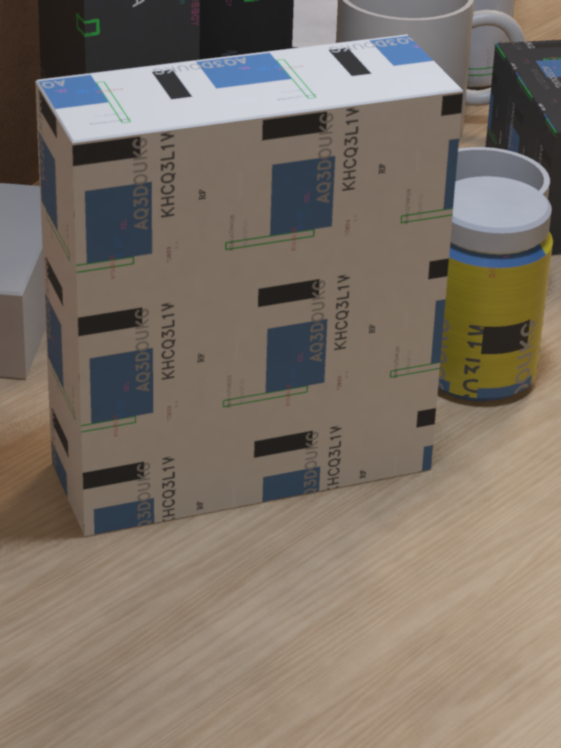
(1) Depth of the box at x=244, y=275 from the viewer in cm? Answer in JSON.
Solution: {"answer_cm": 88.5}
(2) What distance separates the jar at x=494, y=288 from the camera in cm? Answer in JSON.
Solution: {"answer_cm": 99.2}
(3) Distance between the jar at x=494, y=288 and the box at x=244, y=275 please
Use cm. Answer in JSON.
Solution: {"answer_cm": 16.2}
